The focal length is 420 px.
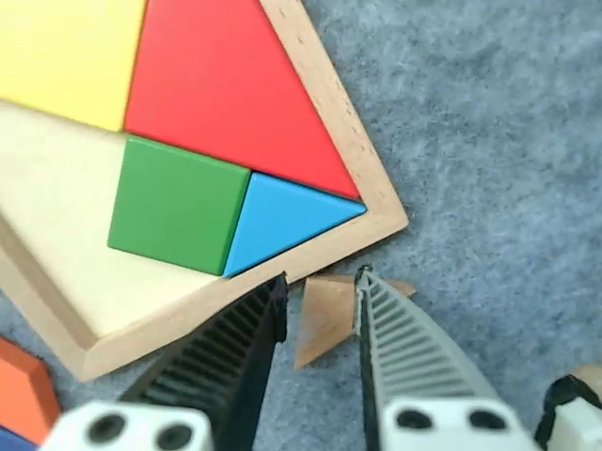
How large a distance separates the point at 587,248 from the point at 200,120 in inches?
4.97

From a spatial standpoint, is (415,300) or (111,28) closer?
(111,28)

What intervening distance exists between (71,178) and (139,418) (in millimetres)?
81

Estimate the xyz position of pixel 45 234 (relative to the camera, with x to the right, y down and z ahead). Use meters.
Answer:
(-0.079, 0.003, 0.131)

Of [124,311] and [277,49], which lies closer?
[277,49]

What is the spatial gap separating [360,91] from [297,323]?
0.077 meters

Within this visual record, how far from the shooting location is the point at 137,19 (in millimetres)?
109

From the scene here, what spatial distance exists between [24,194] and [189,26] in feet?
0.232

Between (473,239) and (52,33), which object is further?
(473,239)

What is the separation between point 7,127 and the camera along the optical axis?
0.121 metres

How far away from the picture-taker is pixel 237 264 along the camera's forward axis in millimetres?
127

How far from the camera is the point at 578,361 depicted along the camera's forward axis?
14.9 centimetres

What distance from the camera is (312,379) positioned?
5.91 inches

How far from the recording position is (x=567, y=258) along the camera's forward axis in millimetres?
138

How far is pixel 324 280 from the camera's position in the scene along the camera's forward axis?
132mm

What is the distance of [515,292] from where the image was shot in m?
0.141

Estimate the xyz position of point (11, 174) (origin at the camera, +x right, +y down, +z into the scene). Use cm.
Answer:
(-8.5, -1.5, 12.6)

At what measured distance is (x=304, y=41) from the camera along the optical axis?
111 millimetres

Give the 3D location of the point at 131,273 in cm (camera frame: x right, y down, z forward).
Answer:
(-5.4, 1.5, 13.5)

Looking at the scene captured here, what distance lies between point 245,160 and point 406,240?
0.187 ft

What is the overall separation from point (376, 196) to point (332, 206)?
0.043ft
